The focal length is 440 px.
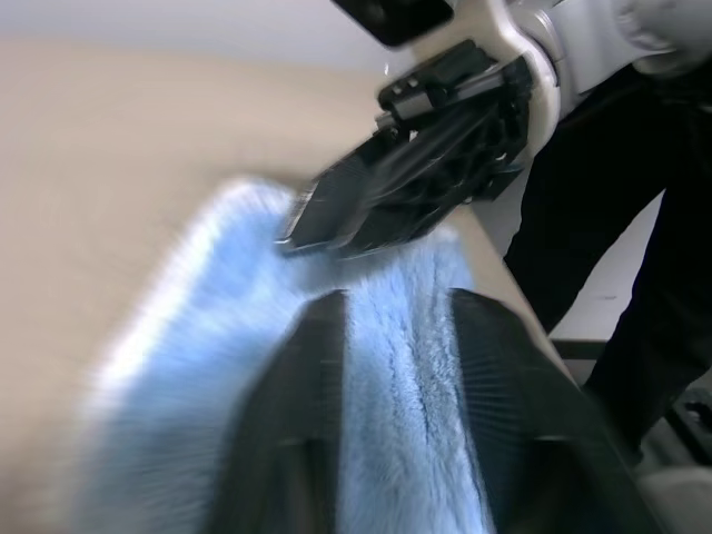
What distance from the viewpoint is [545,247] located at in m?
0.706

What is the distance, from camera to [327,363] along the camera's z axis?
0.073 meters

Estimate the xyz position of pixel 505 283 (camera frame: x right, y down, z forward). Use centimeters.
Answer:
(7.5, 0.7, 22.1)

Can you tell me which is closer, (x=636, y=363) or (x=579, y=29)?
(x=579, y=29)

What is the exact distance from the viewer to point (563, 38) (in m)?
0.178

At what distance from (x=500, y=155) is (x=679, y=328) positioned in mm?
694

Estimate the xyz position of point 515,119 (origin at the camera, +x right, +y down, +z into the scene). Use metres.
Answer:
(0.059, -0.056, 0.163)

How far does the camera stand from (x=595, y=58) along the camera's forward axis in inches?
7.20

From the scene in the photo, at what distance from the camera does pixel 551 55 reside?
0.176 meters

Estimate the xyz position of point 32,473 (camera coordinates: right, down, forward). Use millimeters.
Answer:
(-95, 60, 127)

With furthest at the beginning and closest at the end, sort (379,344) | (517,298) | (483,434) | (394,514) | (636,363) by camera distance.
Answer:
(636,363)
(517,298)
(379,344)
(394,514)
(483,434)

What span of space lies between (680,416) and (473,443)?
1079mm

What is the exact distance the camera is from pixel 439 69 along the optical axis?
0.155 m

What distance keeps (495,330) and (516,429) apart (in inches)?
0.79

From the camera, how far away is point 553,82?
165mm

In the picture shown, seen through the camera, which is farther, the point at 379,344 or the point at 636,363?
the point at 636,363

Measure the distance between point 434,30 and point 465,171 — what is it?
57mm

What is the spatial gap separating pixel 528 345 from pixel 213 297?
0.118 m

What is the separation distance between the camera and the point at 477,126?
157mm

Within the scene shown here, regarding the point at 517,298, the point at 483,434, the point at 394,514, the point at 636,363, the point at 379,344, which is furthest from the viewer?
the point at 636,363

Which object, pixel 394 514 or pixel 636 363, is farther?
pixel 636 363

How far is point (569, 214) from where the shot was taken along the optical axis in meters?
0.655

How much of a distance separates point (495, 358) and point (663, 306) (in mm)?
757
